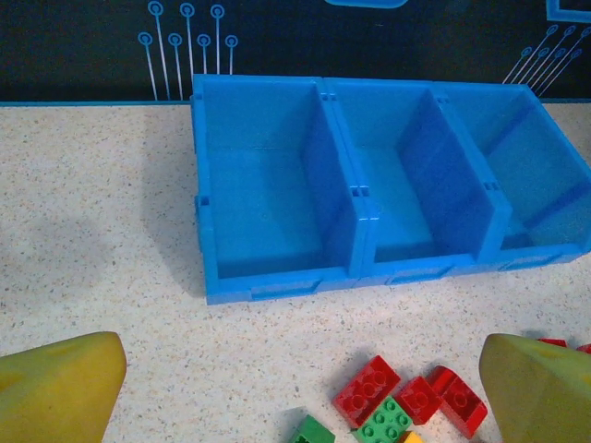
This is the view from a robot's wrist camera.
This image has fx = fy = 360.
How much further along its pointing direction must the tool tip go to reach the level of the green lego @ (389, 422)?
14.4 centimeters
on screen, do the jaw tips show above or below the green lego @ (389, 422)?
above
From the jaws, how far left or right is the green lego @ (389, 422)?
right by 8.3 centimeters
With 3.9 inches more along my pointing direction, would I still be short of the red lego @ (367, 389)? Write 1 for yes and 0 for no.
1
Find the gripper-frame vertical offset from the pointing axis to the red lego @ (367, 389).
down by 23.0 centimeters
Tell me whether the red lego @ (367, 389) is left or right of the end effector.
right
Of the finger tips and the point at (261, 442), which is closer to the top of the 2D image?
the finger tips
